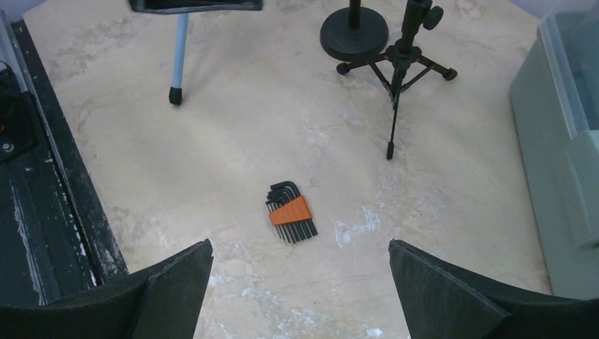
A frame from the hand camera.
1. Is the tripod located at (402, 53) located at the right of the gripper, in this picture? (Y/N)
Y
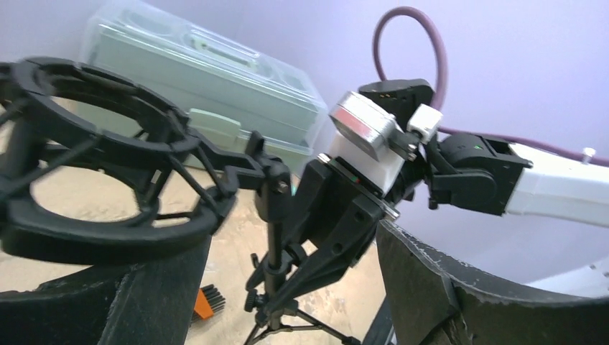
2. Is the small tripod located at (273, 193) located at the right of the gripper, in this picture? (Y/N)
N
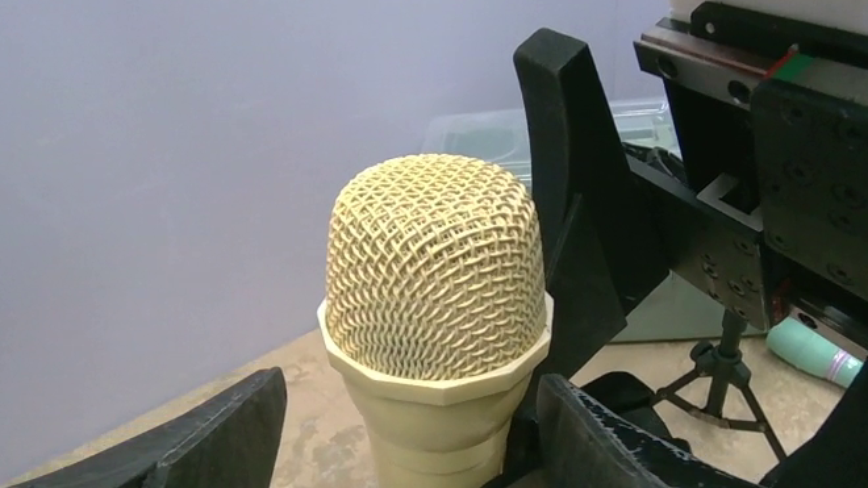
3. Is the small tripod located at (720, 366) located at the right of the gripper, in this picture? (Y/N)
Y
